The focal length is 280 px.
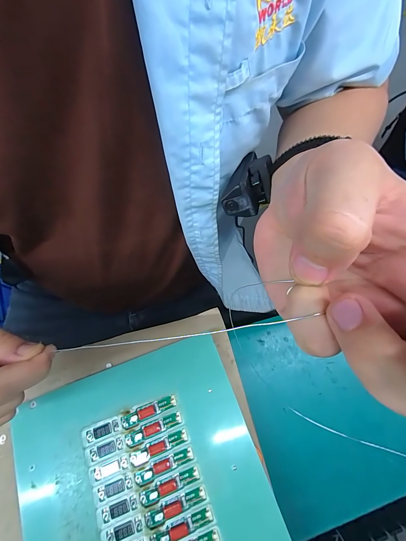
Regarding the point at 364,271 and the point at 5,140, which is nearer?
the point at 364,271

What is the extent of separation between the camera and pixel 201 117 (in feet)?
0.643

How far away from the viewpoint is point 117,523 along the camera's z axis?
244 millimetres

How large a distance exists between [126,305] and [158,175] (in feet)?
0.847

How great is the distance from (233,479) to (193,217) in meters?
0.249

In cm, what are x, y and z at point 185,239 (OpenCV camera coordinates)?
(-1.8, -3.3, 29.5)

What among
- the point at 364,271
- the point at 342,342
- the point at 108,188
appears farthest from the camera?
the point at 108,188

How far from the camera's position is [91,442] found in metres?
0.270

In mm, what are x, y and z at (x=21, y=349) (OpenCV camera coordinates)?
(-132, 57, 203)

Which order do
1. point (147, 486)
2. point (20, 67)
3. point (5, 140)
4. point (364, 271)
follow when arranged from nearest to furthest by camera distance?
1. point (364, 271)
2. point (20, 67)
3. point (5, 140)
4. point (147, 486)

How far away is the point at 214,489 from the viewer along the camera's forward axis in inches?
9.90

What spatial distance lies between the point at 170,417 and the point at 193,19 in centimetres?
31.3

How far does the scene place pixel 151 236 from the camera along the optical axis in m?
0.285

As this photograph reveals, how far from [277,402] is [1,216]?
324 mm

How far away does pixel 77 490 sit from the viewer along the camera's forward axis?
0.254 metres

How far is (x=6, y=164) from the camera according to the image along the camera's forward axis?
0.654ft

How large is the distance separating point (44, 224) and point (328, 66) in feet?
0.925

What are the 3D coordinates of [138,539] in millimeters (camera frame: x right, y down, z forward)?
(-57, 236, 239)

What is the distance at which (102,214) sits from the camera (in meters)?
0.248

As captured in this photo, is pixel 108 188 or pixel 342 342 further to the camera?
pixel 108 188

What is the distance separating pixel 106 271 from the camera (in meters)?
0.315

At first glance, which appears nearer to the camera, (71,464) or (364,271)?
(364,271)

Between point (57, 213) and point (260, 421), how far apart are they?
29.2 cm
